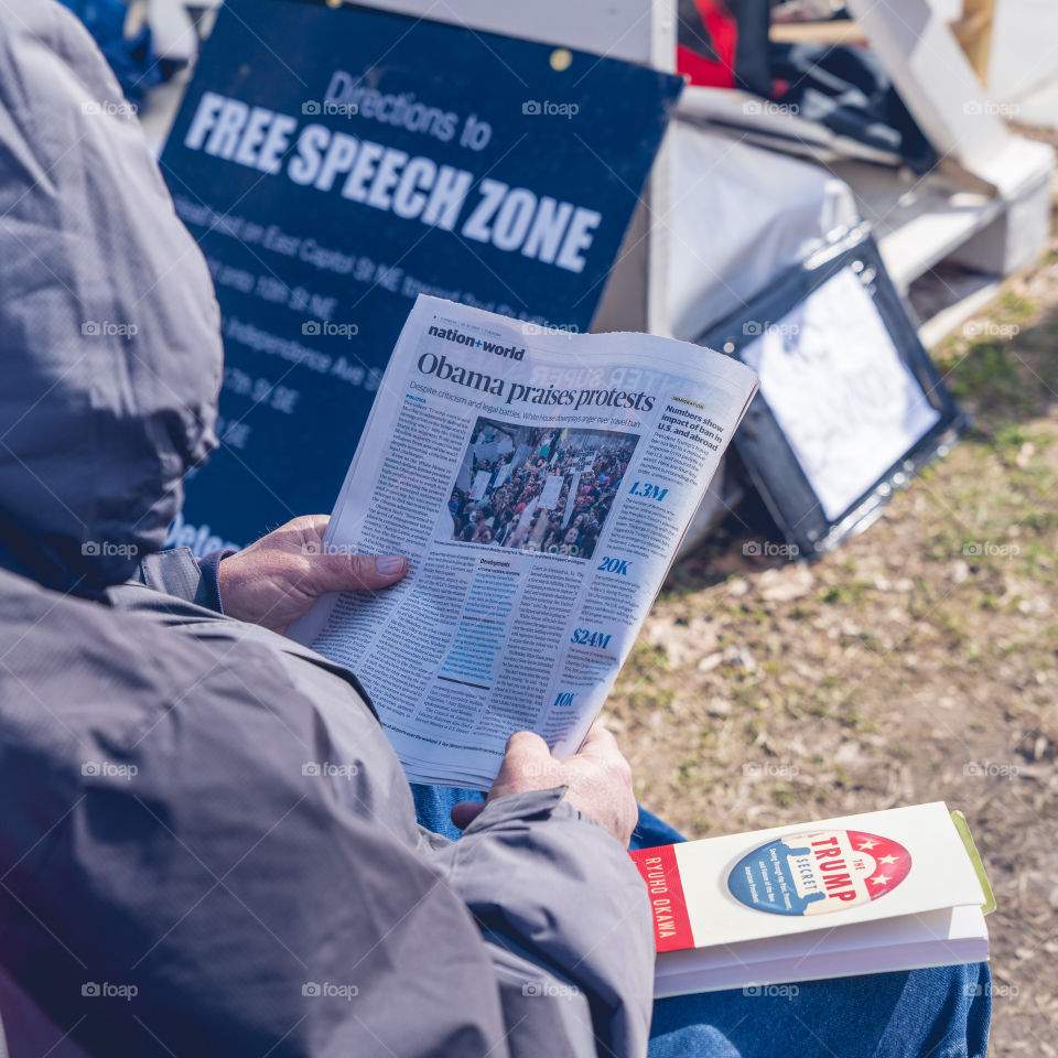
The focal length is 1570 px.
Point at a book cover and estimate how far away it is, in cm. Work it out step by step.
Location: (808, 877)
Edges: (652, 897), (970, 857)
Apparent size = sqrt((970 - 652)**2 + (897 - 857)**2) = 321 px
Actual size ~ 20.0 cm
Depth = focal length * actual size / apparent size = 1570 * 20.0 / 321 = 97.8 cm
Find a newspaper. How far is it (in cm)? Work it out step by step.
Location: (517, 527)
Edges: (401, 762), (613, 335)
Apparent size = sqrt((613 - 401)**2 + (762 - 335)**2) = 477 px
Actual size ~ 33.4 cm
Depth = focal length * actual size / apparent size = 1570 * 33.4 / 477 = 109.9 cm
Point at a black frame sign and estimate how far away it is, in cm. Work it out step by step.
Location: (835, 395)
Edges: (833, 249), (838, 542)
Apparent size = sqrt((838 - 833)**2 + (542 - 249)**2) = 293 px
Actual size ~ 34.7 cm
Depth = focal length * actual size / apparent size = 1570 * 34.7 / 293 = 185.9 cm
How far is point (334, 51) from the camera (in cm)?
167.3
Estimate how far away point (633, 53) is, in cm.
147.8
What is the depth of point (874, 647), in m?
1.723
